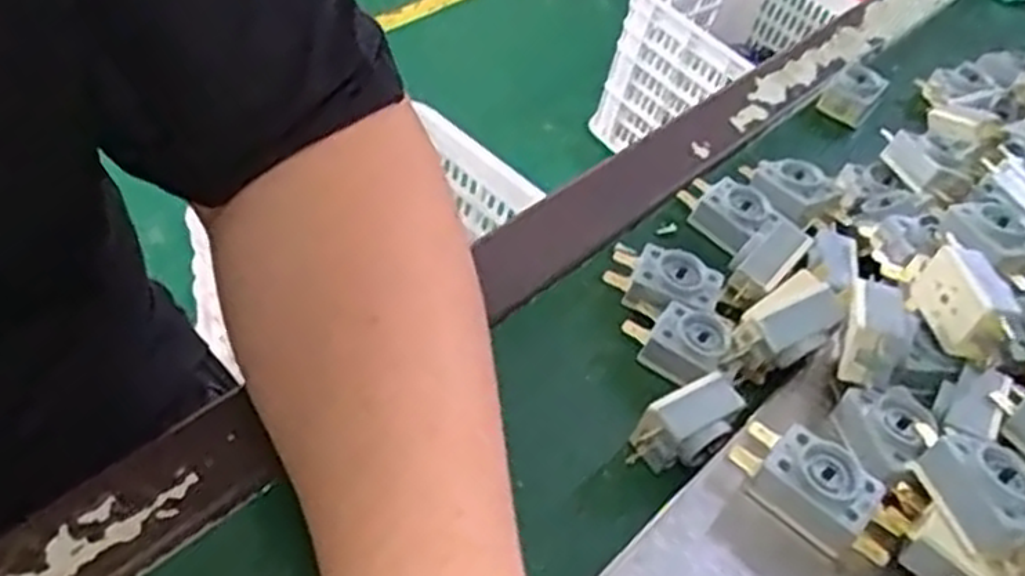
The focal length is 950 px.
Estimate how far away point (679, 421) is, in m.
0.347
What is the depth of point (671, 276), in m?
0.399
